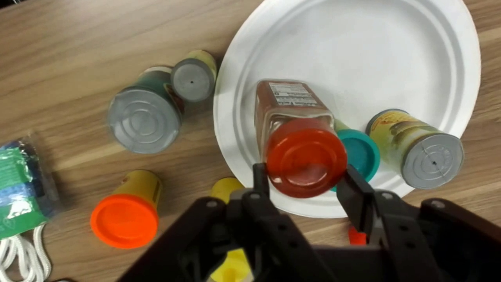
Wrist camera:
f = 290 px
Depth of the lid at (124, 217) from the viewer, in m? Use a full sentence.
The camera is separated from the lid at (124, 217) by 0.230 metres.
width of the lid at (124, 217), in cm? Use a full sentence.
A gripper closing on the lid at (124, 217) needs an opening of about 5.1 centimetres.
